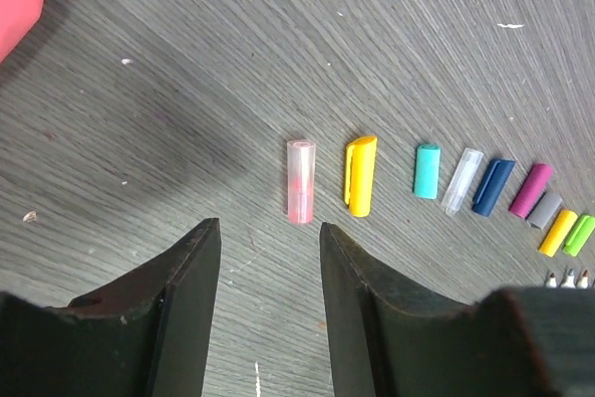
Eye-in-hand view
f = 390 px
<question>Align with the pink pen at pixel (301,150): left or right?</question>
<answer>Right, as far as I can tell.</answer>
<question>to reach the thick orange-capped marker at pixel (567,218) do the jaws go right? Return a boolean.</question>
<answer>true</answer>
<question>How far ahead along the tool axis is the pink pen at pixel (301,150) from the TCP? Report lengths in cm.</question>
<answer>That'd be 4.4 centimetres.</answer>
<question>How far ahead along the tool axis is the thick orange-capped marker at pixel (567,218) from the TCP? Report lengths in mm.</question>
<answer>Roughly 108 millimetres ahead of the tips.</answer>
